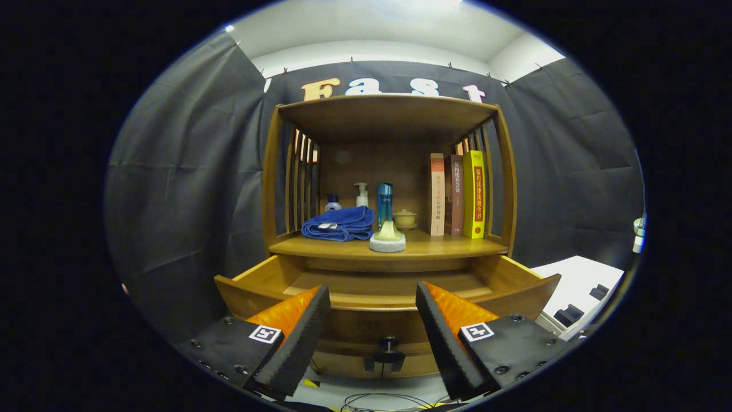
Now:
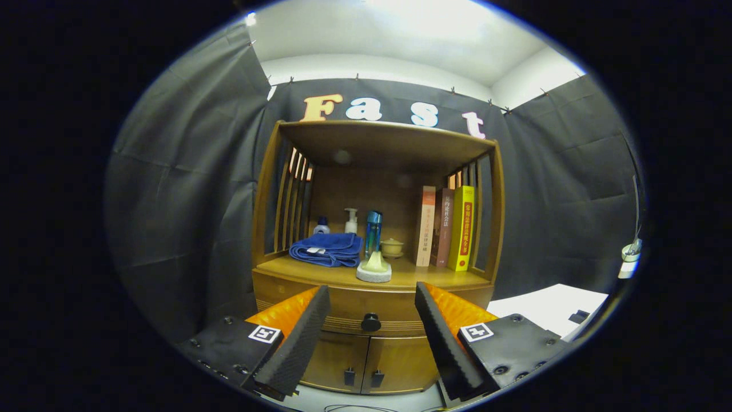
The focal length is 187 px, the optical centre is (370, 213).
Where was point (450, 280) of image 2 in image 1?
[467, 248]
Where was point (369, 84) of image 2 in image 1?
[365, 65]
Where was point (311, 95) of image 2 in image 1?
[308, 82]
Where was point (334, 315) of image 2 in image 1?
[349, 292]
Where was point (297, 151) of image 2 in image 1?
[300, 132]
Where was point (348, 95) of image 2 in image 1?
[345, 77]
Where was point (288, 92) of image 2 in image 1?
[284, 83]
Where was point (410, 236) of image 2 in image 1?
[422, 205]
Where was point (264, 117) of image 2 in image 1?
[263, 108]
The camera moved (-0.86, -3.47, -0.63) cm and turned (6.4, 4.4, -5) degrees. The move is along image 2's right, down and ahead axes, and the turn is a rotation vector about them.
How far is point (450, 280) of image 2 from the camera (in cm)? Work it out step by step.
Same point in image 1: (467, 248)
Lens distortion: too large to triangulate
Estimated depth: about 40.3 cm
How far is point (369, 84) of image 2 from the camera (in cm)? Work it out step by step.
Same point in image 1: (365, 65)
Lens distortion: too large to triangulate
Estimated depth: about 127.4 cm
